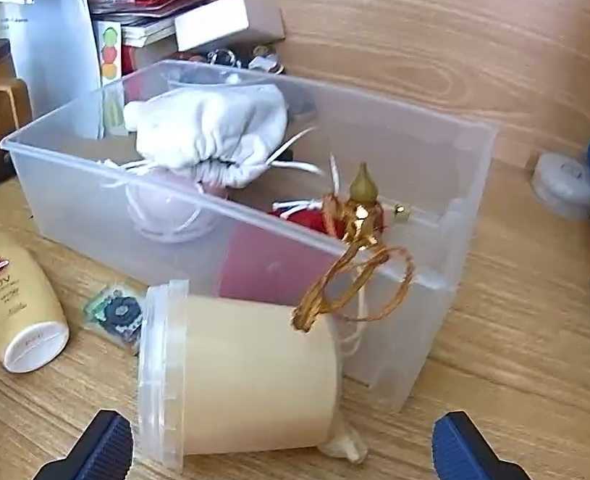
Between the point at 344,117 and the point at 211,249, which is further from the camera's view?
the point at 344,117

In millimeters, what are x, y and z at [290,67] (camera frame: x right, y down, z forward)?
(-3, -170, 416)

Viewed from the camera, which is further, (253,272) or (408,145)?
(408,145)

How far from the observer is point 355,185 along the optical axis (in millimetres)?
263

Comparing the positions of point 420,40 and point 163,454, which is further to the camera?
point 420,40

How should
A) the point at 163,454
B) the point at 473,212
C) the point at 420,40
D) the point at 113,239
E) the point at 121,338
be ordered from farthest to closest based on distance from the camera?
the point at 420,40 > the point at 113,239 > the point at 121,338 > the point at 473,212 > the point at 163,454

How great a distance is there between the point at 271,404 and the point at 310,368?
1.8 cm

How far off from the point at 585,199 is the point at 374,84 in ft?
0.697

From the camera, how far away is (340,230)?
0.229m

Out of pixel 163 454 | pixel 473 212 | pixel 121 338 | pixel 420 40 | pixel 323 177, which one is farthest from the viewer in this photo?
pixel 420 40

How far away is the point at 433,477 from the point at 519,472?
0.097 meters

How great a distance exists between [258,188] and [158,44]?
0.577 feet

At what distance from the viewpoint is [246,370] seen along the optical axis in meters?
0.135

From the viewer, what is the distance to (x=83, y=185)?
206 mm

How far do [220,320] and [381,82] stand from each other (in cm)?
32.3

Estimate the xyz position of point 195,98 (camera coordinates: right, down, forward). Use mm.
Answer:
(-51, -75, 222)

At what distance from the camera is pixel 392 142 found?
0.286m

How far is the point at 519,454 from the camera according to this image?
16.7cm

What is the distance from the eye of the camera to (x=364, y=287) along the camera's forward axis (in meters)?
0.154

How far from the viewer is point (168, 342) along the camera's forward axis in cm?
12.8

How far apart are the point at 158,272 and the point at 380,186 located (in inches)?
6.48

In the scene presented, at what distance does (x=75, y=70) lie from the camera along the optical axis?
1.157 ft

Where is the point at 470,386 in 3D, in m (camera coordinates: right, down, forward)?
(0.087, 0.069, 0.197)
